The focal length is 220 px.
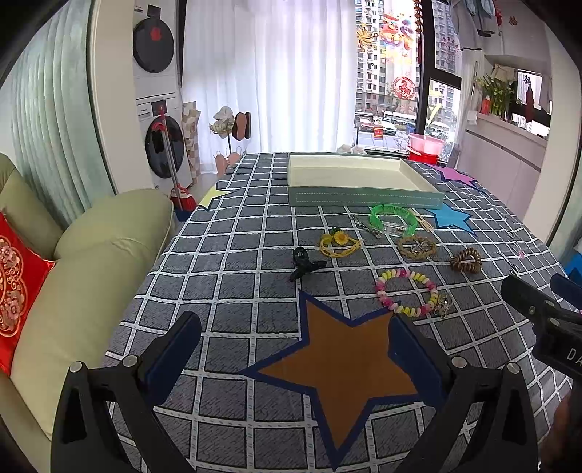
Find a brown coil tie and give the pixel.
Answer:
[465,258]

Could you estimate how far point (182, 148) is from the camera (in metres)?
1.588

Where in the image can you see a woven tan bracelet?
(417,246)

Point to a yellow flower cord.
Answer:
[339, 244]

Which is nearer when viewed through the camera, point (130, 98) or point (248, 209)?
point (248, 209)

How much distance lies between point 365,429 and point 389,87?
238.7 centimetres

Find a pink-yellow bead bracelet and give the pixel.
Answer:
(406,292)

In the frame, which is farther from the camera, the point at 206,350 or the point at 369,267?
the point at 369,267

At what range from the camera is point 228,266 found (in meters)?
0.250

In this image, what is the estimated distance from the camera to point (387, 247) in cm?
27.1

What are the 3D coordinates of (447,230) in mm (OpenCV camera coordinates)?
(251, -29, 303)

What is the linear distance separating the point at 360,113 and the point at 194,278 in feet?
7.102

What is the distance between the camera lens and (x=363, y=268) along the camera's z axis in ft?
0.798

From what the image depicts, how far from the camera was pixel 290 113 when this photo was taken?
67.06 inches

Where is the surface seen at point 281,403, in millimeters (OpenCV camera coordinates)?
(-9, 113, 135)

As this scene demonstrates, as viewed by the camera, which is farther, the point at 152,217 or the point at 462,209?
the point at 152,217

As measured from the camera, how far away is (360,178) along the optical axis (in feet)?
1.466

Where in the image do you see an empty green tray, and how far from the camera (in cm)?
(363, 198), 34.5 cm

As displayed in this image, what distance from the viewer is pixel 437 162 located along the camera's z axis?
5.594 feet

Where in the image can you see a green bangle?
(393,217)

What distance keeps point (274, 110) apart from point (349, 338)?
1.989 m

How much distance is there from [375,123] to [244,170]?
76.03 inches

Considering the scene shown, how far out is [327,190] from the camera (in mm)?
337
